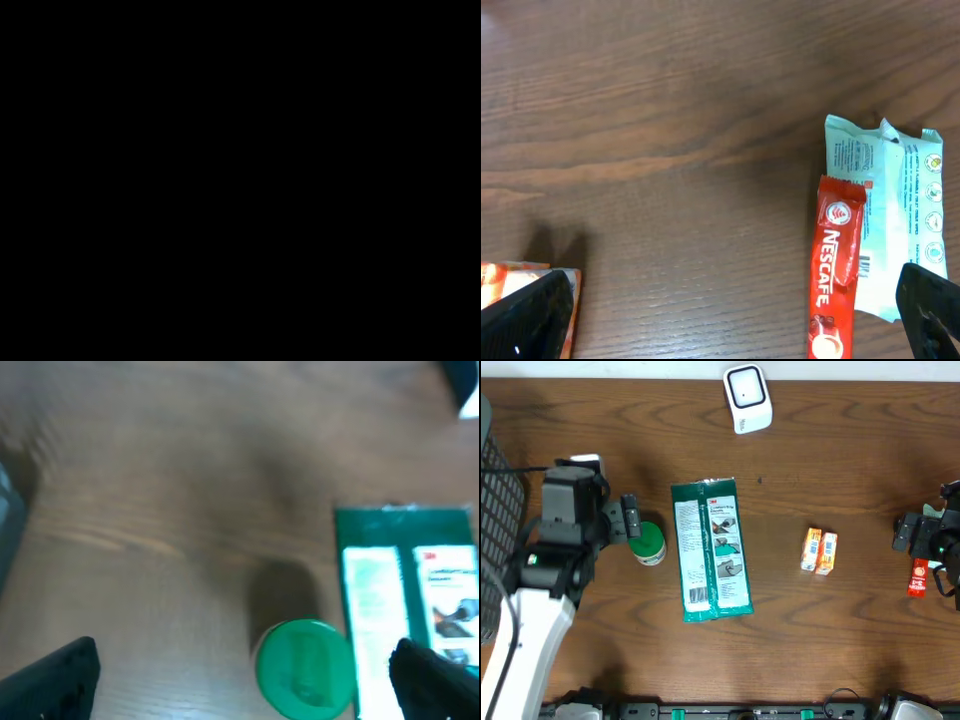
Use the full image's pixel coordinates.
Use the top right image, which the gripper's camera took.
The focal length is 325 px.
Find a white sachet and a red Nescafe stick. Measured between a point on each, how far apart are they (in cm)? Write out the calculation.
White sachet: pixel (906, 199), depth ≈ 20.6 cm
Red Nescafe stick: pixel (835, 269), depth ≈ 19.9 cm
Difference across the image ≈ 6.4 cm
Depth difference = 20.6 - 19.9 = 0.7 cm
Distance = sqrt(difference across the image^2 + depth difference^2) = sqrt(6.4^2 + 0.7^2) = 6.4 cm
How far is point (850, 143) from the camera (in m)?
0.22
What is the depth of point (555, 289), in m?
0.09
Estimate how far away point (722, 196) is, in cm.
24.6
